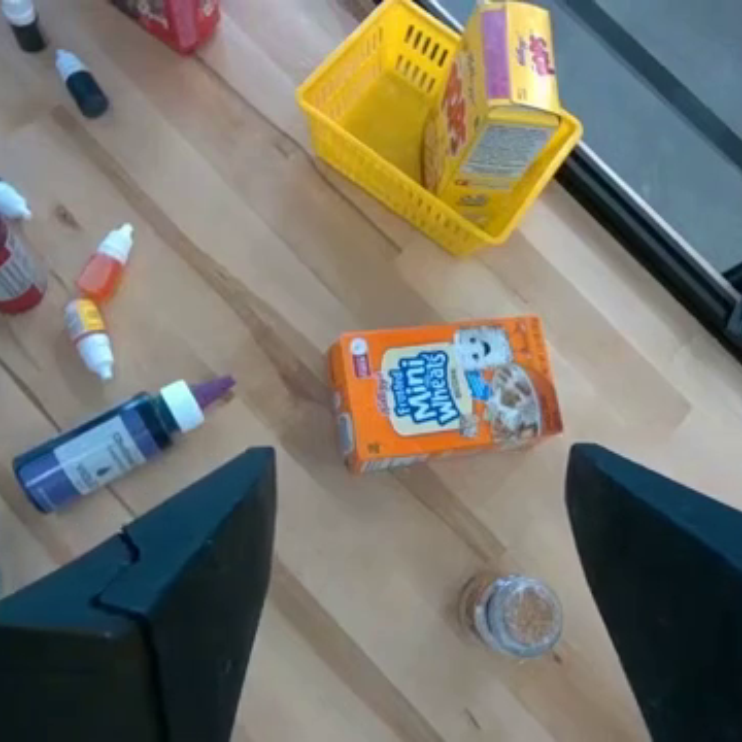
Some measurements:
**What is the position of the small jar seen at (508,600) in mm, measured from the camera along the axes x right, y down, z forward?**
[67, 119, 336]

